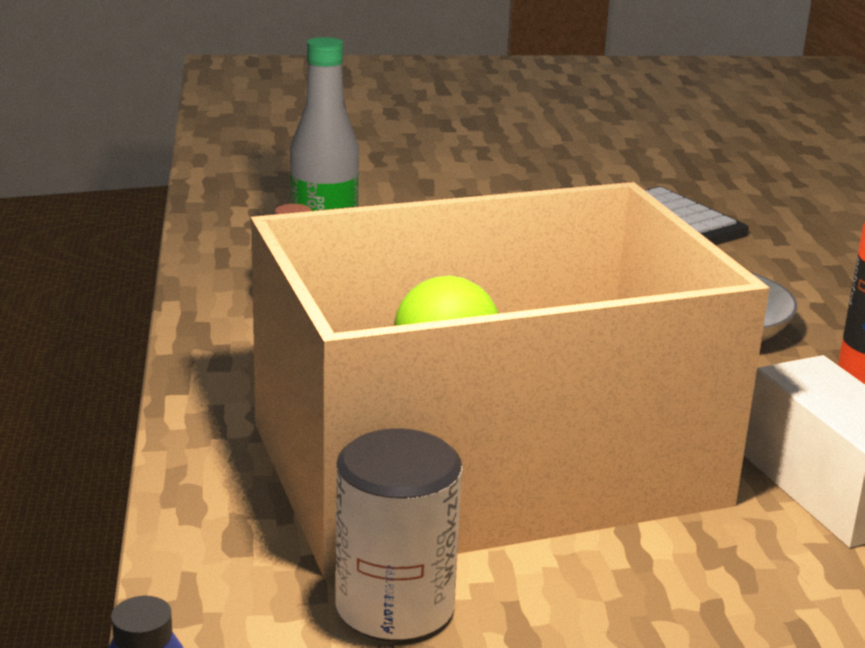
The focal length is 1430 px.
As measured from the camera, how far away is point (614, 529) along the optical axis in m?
0.975

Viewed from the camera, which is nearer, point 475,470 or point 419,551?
point 419,551

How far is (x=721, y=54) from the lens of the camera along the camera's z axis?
424.3 centimetres

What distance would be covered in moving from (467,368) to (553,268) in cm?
24.1

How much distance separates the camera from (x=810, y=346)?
1237 mm

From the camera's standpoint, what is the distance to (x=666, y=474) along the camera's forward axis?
3.192 ft

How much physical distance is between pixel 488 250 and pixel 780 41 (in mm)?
3456

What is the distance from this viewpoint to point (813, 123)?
5.918 ft

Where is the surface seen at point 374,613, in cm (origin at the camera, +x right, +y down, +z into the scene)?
(-3.5, 17.2, 84.8)

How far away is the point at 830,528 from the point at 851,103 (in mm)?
1041

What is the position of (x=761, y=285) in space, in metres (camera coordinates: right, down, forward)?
(0.216, -0.025, 0.934)

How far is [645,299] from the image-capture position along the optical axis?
2.982 feet

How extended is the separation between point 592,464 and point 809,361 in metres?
0.208

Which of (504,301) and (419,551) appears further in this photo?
(504,301)

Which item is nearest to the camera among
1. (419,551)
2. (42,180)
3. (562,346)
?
(419,551)

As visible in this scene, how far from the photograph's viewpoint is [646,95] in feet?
6.187

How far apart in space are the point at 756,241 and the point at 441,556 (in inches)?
28.40

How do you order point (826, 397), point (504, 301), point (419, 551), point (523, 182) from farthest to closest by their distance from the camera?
point (523, 182), point (504, 301), point (826, 397), point (419, 551)

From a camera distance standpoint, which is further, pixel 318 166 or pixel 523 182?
pixel 523 182

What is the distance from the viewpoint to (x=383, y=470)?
827 millimetres

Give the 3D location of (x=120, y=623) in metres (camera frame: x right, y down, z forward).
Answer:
(-0.157, 0.151, 0.718)

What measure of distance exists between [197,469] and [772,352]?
50.8cm

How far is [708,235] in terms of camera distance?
4.664 feet
